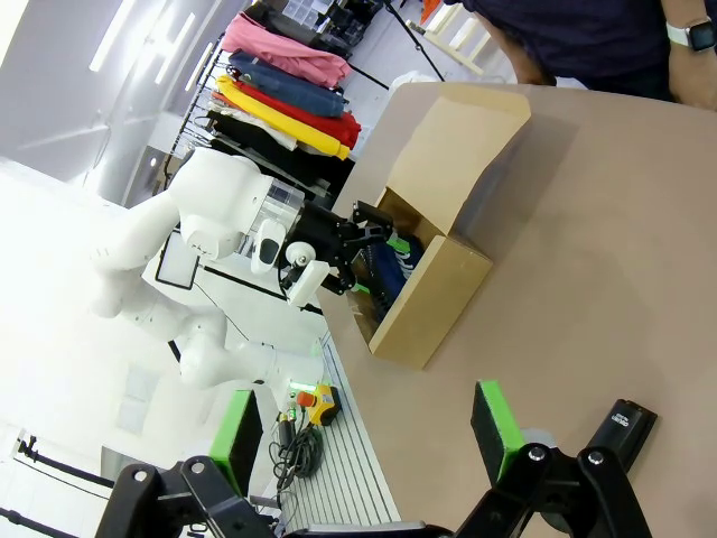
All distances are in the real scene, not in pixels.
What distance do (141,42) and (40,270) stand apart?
114.99 inches

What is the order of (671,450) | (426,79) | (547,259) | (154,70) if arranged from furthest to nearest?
(154,70) → (426,79) → (547,259) → (671,450)

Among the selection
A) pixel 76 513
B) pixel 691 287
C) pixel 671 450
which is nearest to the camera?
pixel 671 450

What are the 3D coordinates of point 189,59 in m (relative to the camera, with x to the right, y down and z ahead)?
(-2.695, -3.477, 5.448)

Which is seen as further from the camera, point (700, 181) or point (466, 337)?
point (466, 337)

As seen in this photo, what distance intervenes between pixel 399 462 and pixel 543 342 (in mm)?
265

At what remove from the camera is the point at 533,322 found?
41.1 cm

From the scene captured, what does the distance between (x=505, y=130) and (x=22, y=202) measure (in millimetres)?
2121

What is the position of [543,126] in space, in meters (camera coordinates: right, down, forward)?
(0.253, -0.208, 0.490)

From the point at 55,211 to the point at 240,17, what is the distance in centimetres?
136.7

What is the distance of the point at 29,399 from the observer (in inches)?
59.12

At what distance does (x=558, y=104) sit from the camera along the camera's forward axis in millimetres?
476

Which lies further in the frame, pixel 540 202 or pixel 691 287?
pixel 540 202

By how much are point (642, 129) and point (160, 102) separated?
6.34 meters

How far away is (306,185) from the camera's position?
2.10 metres

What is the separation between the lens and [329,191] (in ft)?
7.05

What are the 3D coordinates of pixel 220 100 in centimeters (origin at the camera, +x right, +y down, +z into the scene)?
(-71.3, -91.3, 187.1)

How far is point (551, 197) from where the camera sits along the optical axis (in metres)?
0.44

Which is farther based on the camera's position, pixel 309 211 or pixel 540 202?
pixel 309 211

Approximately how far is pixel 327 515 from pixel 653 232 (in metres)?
0.89

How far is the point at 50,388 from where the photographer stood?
1.57 m

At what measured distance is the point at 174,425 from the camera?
74.77 inches

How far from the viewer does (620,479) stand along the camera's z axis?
0.256ft
